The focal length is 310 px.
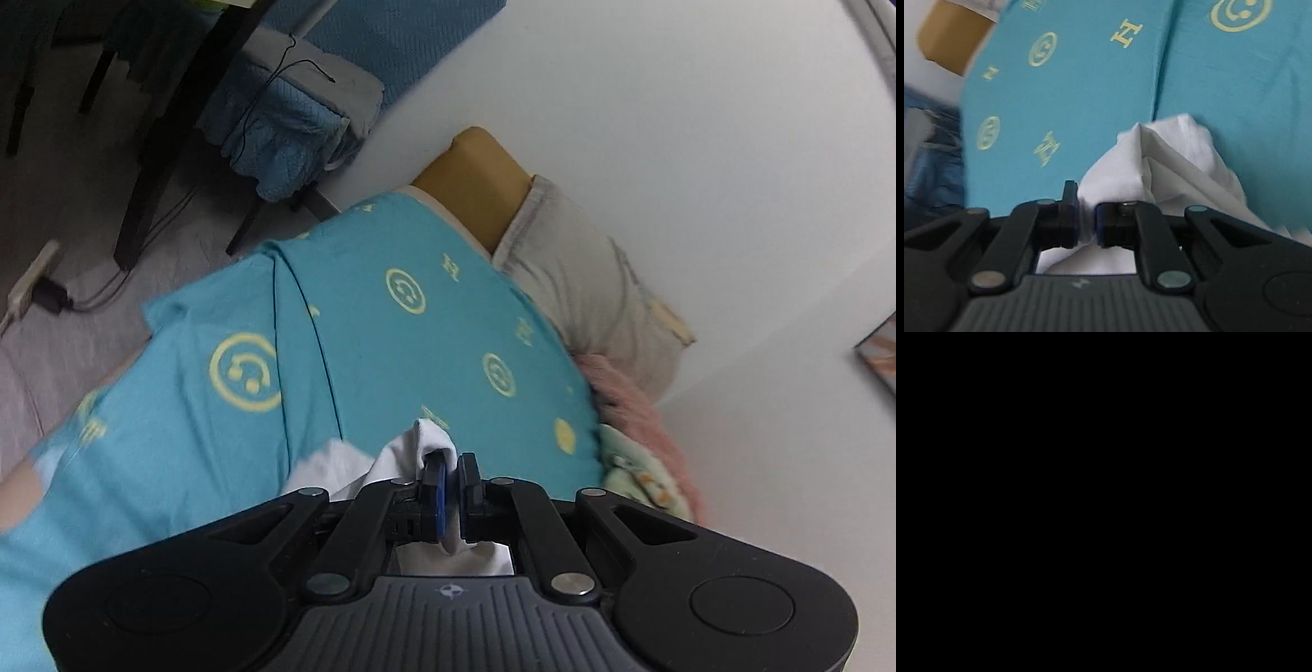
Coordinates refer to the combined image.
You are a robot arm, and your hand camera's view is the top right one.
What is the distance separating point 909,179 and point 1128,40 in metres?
0.85

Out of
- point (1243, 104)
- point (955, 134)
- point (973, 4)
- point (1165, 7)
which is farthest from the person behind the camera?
point (955, 134)

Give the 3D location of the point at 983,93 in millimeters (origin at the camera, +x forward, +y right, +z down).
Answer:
(696, -295, -166)

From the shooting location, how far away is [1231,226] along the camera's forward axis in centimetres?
8.5

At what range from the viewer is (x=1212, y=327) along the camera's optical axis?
0.160 feet

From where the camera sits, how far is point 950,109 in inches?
46.26

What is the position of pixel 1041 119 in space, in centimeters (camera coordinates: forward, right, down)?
(48.6, -10.4, -7.3)

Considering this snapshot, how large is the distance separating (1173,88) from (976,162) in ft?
1.44

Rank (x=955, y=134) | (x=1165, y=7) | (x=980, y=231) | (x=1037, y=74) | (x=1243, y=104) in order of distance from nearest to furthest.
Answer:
(x=980, y=231) < (x=1243, y=104) < (x=1165, y=7) < (x=1037, y=74) < (x=955, y=134)

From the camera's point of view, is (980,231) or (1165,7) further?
(1165,7)

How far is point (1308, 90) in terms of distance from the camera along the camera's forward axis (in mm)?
234

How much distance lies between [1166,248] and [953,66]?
106.6 centimetres

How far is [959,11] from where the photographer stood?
2.658 ft

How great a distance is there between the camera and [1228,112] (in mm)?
277

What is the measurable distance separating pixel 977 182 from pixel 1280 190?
0.53m

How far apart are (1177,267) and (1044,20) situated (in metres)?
0.62

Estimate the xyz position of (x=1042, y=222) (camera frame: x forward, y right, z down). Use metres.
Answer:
(0.095, -0.020, 0.018)

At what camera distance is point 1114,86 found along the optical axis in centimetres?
39.4

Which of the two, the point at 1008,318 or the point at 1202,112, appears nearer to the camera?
the point at 1008,318

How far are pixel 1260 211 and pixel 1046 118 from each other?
34.6 centimetres

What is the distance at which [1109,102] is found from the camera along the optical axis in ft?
1.28

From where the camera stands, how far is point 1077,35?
48.9 centimetres
